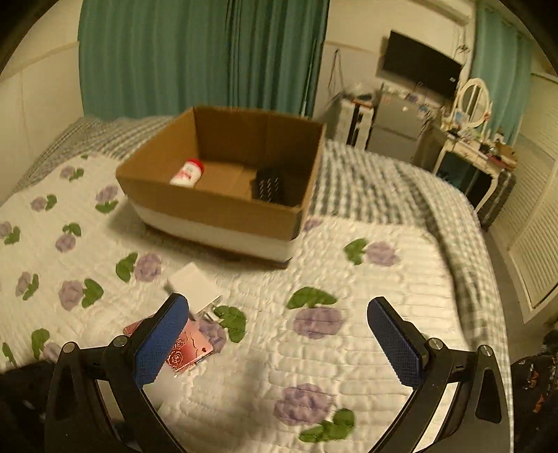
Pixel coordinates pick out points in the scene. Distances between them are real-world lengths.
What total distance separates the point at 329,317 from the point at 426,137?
6.776 ft

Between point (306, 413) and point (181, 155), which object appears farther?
point (181, 155)

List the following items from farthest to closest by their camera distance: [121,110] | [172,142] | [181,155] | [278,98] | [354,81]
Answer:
1. [278,98]
2. [354,81]
3. [121,110]
4. [181,155]
5. [172,142]

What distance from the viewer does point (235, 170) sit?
355mm

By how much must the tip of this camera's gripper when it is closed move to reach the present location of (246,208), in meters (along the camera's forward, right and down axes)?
(0.050, -0.028, -0.057)

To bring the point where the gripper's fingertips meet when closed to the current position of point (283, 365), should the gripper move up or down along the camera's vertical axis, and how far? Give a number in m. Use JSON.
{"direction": "down", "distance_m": 0.082}

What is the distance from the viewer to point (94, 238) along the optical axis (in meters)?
0.236

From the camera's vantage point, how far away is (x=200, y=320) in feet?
0.644

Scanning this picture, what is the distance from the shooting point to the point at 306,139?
298mm

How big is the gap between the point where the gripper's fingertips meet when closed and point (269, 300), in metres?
0.099

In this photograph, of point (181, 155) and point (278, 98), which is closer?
point (181, 155)

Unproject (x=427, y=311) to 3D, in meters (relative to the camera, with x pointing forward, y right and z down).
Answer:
(0.187, 0.168, 0.088)

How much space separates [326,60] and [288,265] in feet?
6.648

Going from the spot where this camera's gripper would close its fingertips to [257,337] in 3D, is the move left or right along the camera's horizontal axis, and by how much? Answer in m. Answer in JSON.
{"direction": "left", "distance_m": 0.021}

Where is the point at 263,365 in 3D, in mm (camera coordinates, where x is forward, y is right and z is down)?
(168, -13, 119)

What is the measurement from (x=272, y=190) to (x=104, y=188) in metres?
0.318

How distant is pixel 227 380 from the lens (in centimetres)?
15.4

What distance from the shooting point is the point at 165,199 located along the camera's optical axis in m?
0.193

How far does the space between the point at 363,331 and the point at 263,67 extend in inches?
89.24

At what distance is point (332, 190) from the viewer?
34.1 centimetres

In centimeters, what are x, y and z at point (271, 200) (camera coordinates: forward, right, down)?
(29.3, -1.0, -4.5)

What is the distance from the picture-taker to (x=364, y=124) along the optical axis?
1.391 meters

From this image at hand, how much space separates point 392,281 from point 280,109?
2.136m

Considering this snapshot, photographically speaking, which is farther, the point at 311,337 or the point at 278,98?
the point at 278,98

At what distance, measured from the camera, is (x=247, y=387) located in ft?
0.493

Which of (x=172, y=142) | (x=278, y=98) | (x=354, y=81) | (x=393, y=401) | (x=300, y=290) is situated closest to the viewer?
(x=393, y=401)

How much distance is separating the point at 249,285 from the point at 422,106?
5.956 feet
